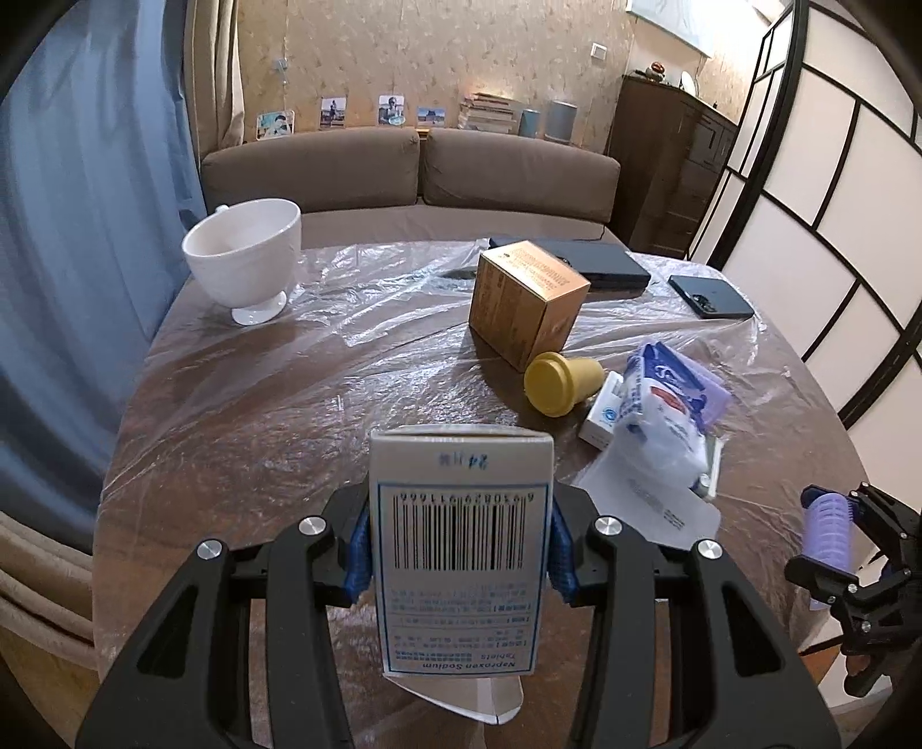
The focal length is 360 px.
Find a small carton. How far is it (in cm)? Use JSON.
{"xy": [529, 297], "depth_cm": 19.0}
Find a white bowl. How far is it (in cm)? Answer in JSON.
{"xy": [241, 253], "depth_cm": 16.7}
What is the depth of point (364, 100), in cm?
119.8
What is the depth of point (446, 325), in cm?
24.4
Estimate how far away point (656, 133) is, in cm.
120.3
